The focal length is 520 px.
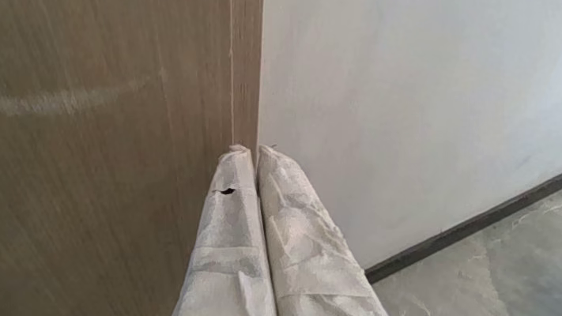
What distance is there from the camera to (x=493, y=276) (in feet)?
2.878

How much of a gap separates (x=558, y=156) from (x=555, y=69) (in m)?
0.307

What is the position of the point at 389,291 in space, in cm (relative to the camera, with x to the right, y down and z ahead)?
(17.0, 21.5, 84.4)

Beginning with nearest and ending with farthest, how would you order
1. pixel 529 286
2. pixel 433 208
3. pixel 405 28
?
pixel 405 28 < pixel 433 208 < pixel 529 286

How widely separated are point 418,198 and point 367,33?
35.7 centimetres

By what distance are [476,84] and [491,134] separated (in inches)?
5.57

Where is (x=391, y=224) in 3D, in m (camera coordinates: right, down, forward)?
(0.149, 0.093, 0.733)

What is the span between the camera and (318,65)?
40.6 centimetres

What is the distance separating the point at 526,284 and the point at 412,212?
27.8 centimetres

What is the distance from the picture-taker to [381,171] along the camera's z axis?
1.946 feet

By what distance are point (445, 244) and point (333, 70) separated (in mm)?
577

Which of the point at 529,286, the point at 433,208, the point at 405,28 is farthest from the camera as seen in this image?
the point at 529,286

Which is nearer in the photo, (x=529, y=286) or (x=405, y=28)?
(x=405, y=28)

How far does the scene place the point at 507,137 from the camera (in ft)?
2.340

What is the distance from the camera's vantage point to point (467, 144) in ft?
2.163

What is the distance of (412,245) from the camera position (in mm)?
850

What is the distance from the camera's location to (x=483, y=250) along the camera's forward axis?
0.905m

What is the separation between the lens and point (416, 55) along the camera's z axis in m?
0.464

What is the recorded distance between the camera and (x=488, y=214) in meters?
0.928

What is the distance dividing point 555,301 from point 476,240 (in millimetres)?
144

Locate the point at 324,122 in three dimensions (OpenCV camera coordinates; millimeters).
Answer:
(36, -30, 466)
